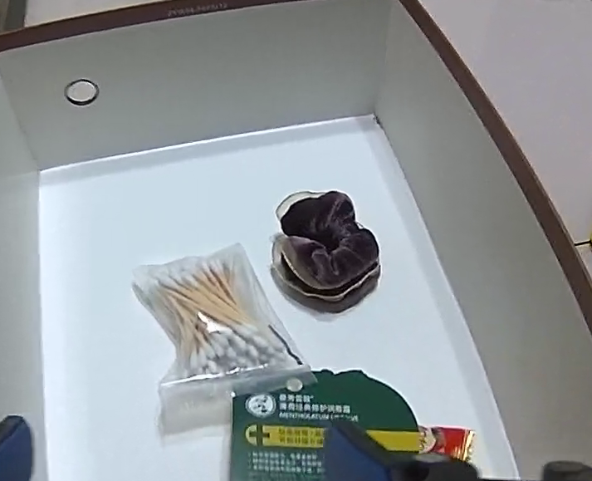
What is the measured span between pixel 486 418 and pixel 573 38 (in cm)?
39.2

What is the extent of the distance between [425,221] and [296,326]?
108mm

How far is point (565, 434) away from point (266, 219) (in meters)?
0.215

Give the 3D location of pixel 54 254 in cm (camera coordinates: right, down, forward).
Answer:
(-14.6, 0.8, 35.5)

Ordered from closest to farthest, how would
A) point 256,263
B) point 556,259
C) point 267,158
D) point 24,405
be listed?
point 556,259 < point 24,405 < point 256,263 < point 267,158

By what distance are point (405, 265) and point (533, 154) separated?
15.3 centimetres

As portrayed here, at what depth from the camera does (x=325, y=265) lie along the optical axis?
1.071 feet

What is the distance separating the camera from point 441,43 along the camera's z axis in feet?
1.023

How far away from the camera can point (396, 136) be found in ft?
1.329

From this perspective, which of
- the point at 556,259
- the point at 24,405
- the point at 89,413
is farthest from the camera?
the point at 89,413

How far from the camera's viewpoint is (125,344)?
0.325 meters

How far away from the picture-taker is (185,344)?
0.308 meters

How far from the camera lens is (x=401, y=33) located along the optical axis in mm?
355

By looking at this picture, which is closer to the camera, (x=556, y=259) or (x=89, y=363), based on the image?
(x=556, y=259)

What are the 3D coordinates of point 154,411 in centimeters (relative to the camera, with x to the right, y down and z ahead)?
(-7.2, 8.8, 30.4)

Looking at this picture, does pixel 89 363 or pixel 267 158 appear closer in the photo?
pixel 89 363

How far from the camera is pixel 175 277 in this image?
0.329 meters

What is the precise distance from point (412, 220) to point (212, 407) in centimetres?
16.9

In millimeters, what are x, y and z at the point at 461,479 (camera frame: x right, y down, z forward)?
(29, 39, 95)

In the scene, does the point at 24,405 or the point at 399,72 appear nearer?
the point at 24,405

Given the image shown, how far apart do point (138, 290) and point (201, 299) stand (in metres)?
0.047

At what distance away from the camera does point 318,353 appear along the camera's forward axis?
0.330 meters

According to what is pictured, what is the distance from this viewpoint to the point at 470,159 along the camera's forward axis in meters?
0.306
